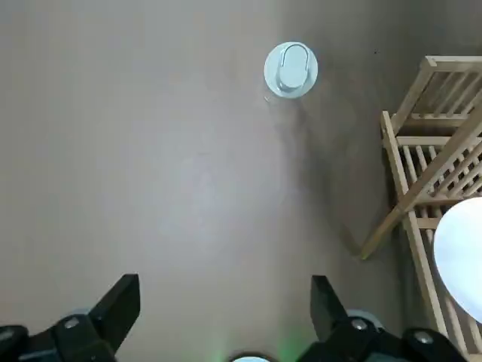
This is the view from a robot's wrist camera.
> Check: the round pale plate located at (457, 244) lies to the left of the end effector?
no
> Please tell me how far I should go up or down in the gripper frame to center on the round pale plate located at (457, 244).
67 millimetres down
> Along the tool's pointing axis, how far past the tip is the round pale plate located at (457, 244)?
257 millimetres
